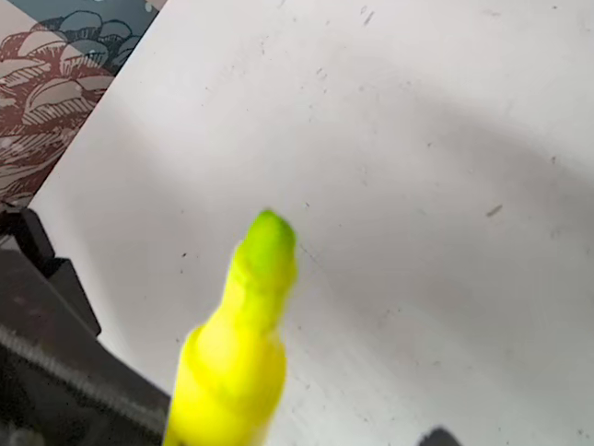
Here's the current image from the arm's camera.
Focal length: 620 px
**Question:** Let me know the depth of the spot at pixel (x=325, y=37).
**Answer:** 16.3 inches.

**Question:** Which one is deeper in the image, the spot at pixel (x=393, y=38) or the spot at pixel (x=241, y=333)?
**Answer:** The spot at pixel (x=393, y=38).

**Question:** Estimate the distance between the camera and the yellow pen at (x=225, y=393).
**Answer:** 3.5 inches.

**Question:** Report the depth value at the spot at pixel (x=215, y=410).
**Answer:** 3.5 inches.

